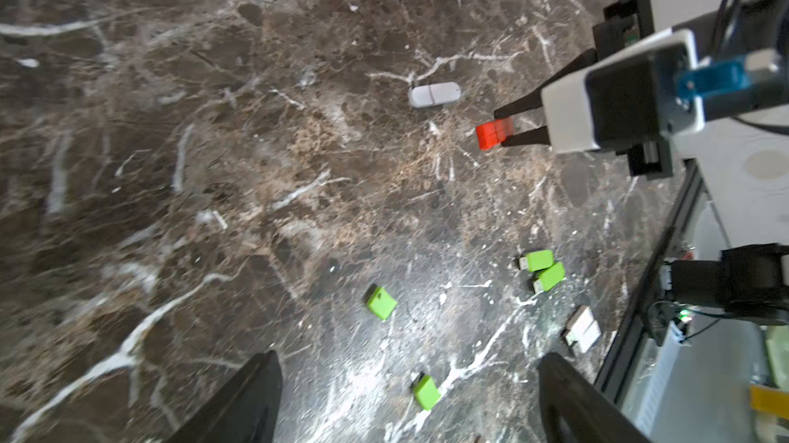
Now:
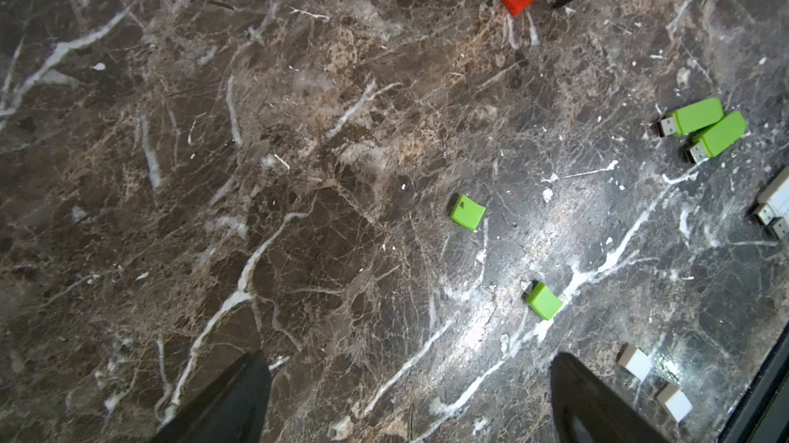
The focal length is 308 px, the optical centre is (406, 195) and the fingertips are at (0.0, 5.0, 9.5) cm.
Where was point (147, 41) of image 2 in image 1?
[105, 59]
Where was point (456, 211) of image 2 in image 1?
[373, 300]
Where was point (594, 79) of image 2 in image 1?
[484, 217]
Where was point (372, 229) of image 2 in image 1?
[293, 305]
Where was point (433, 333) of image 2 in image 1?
[327, 419]
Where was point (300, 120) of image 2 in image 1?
[251, 185]
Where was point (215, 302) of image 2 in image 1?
[81, 364]
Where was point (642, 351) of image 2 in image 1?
out of view
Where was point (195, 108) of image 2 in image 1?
[138, 142]
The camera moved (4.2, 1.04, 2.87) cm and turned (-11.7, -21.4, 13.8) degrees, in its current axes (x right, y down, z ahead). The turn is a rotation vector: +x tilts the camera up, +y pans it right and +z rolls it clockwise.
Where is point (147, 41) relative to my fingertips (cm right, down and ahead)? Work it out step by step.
Same point in image 1: (105, 59)
Lens distortion: small
Without the rotation = (105, 59) rotated by (11.7, 21.4, -13.8) degrees = (237, 76)
Disparity in x = 237 - 147 = 90 px
Pixels from centre = 237 - 406 = -169 px
Depth = (focal length * move right - pixels from centre * move ahead) / disparity = (308 * 4.2 - (-169) * 2.87) / 90 = (1293.6 - (-485.03)) / 90 = 1778.63 / 90 = 19.8 cm
Right of the camera ~ -16.8 cm
Down from the camera ~ -9.4 cm
Offset = (right, down, depth) - fingertips = (-16.8, -9.4, 19.8) - (0.0, 5.0, 9.5) = (-16.8, -14.4, 10.3) cm
Between the fingers? no
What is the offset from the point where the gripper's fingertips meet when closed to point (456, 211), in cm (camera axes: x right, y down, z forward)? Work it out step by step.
Same point in image 1: (373, 300)
Lens distortion: small
Without the rotation = (373, 300) rotated by (11.7, 21.4, -13.8) degrees = (507, 227)
Disparity in x = 507 - 456 = 51 px
Pixels from centre = 507 - 406 = 101 px
Depth = (focal length * move right - pixels from centre * move ahead) / disparity = (308 * 4.2 - 101 * 2.87) / 51 = (1293.6 - 289.87) / 51 = 1003.73 / 51 = 19.7 cm
Right of the camera = (x - centre x) * depth / focal length = (456 - 406) * 19.7 / 308 = 3.2 cm
Down from the camera = (y - centre y) * depth / focal length = (211 - 195) * 19.7 / 308 = 1.0 cm
Offset = (right, down, depth) - fingertips = (3.2, 1.0, 19.7) - (0.0, 5.0, 9.5) = (3.2, -4.0, 10.2) cm
Between the fingers? no
